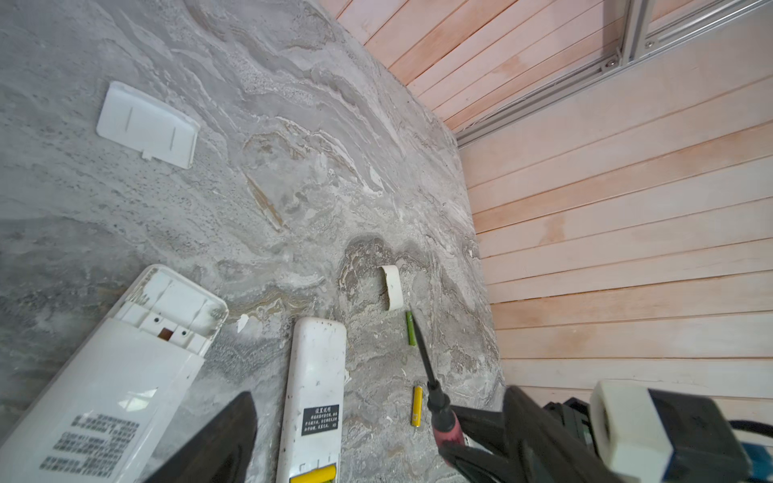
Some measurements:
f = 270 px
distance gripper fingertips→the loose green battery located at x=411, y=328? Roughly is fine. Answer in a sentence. That's about 29 cm.
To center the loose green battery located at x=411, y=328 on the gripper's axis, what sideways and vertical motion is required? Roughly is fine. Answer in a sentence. Move 5 cm to the right and 17 cm down.
